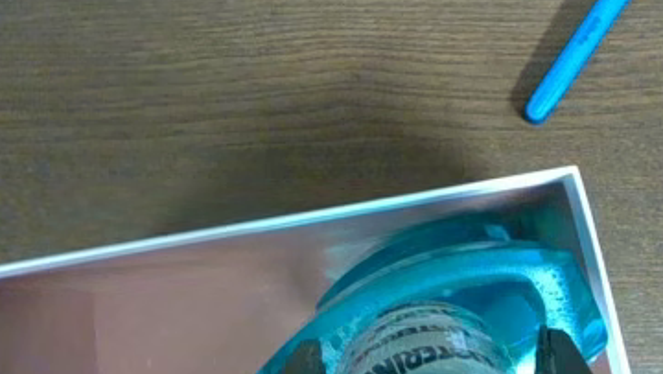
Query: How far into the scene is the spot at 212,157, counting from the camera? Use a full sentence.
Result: The spot at 212,157 sits 277 mm from the camera.
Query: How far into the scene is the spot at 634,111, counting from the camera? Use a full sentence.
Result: The spot at 634,111 sits 249 mm from the camera.
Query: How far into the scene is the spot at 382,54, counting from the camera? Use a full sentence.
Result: The spot at 382,54 sits 272 mm from the camera.
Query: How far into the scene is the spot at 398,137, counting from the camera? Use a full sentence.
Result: The spot at 398,137 sits 264 mm from the camera.
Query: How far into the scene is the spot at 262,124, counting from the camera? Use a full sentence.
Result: The spot at 262,124 sits 275 mm from the camera.
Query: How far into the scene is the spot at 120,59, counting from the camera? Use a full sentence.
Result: The spot at 120,59 sits 293 mm from the camera.
